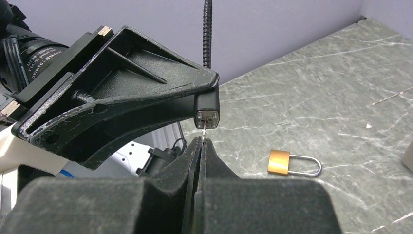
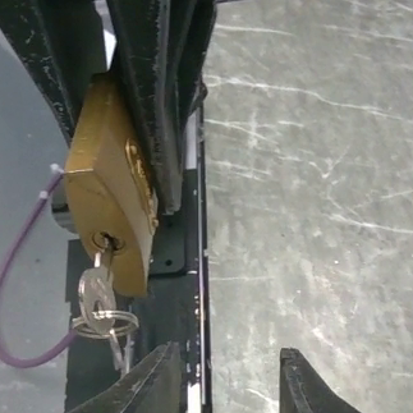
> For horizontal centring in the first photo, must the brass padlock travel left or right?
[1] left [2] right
1
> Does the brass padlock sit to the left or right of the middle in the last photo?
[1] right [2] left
2
